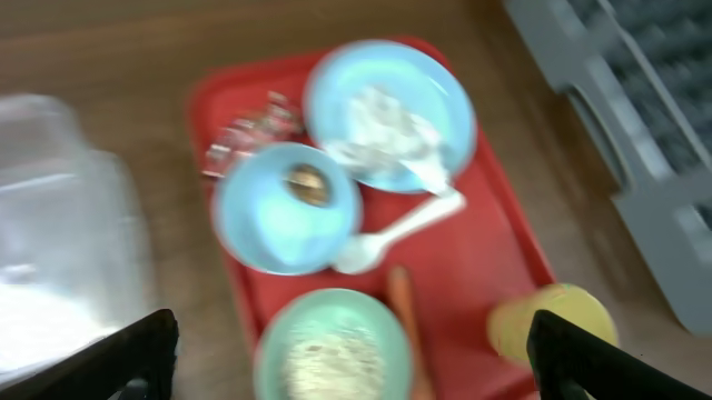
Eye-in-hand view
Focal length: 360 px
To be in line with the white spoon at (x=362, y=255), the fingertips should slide 0.6 cm right.
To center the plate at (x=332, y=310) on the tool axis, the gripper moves 2.1 cm left and 15.5 cm down.
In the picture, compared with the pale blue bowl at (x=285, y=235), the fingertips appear lower.
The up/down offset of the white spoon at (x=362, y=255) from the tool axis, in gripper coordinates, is 12.7 cm down.
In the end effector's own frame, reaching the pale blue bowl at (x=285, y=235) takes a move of 6.8 cm left, 11.0 cm down and 22.6 cm forward.
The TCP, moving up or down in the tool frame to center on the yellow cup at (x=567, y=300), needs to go 12.5 cm down.
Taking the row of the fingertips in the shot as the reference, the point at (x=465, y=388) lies below it.
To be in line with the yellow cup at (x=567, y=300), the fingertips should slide 16.9 cm right.
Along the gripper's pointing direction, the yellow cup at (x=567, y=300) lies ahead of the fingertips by 15.2 cm.
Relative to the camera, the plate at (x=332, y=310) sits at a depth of 31.9 cm.
